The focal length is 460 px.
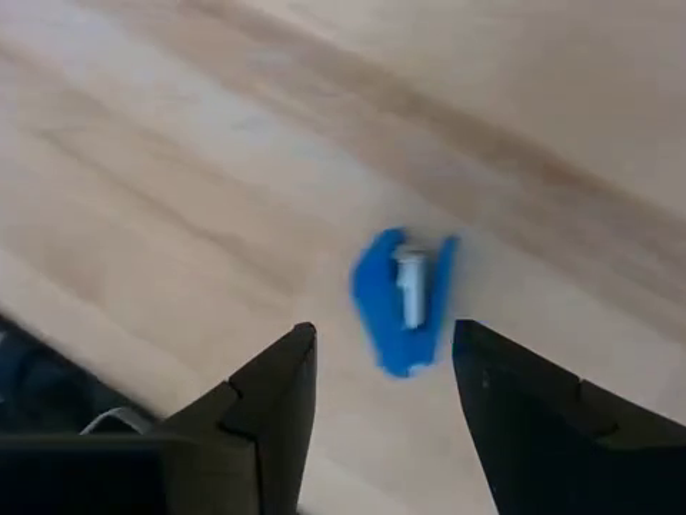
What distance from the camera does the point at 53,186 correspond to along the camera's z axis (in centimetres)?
17.9

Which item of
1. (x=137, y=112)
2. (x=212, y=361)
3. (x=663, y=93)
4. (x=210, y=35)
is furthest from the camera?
(x=212, y=361)

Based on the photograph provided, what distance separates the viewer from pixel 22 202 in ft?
0.626

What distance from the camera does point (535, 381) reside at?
2.88 inches

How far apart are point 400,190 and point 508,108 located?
3.4cm

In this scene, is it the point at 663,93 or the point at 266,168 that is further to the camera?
the point at 266,168

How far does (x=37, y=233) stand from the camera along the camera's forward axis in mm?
196

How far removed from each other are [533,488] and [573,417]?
17 millimetres

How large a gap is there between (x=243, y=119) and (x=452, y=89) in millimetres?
60

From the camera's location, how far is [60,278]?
20.4cm

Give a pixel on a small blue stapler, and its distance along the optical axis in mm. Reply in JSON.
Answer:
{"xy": [405, 298], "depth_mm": 123}

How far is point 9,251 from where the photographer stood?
0.210 m

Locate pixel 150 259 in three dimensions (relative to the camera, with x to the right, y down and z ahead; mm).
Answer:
(-74, 1, 176)

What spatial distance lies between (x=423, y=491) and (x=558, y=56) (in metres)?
0.153

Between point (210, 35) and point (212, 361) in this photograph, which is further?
point (212, 361)

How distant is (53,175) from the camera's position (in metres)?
0.176

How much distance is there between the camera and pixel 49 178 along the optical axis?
0.178 metres

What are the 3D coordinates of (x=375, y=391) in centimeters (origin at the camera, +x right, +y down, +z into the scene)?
(1.1, 4.7, 16.1)
